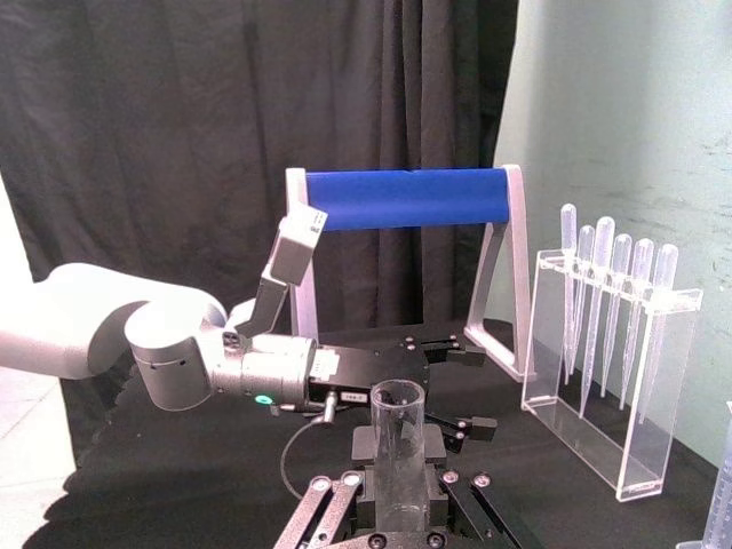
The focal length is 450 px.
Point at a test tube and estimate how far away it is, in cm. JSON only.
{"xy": [397, 399], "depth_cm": 15.2}
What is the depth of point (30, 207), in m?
1.19
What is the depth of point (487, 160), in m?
1.10
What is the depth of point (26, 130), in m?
1.13
